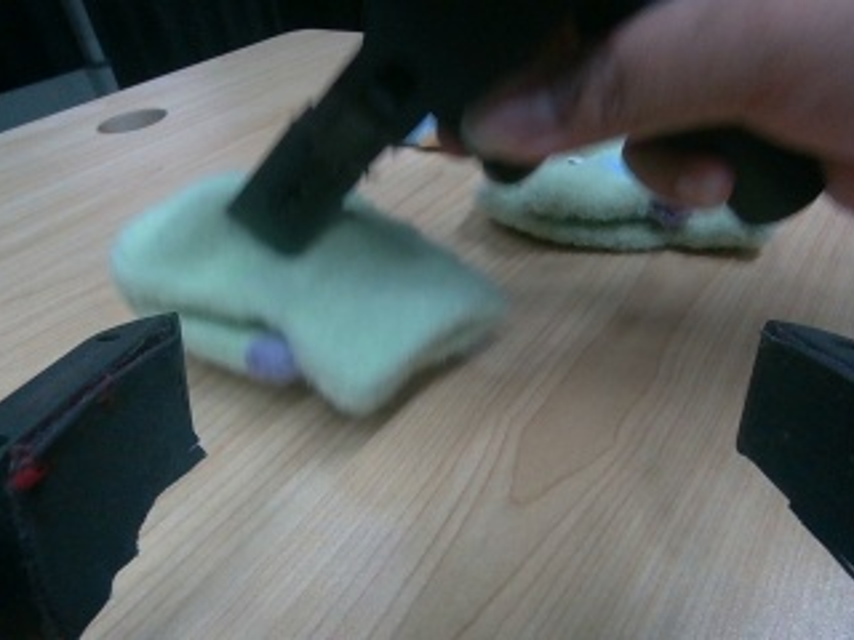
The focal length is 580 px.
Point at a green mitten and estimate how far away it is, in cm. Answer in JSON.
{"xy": [345, 313], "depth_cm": 16.2}
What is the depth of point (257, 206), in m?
0.16
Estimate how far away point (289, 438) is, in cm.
16.9
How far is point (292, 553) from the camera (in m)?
0.14
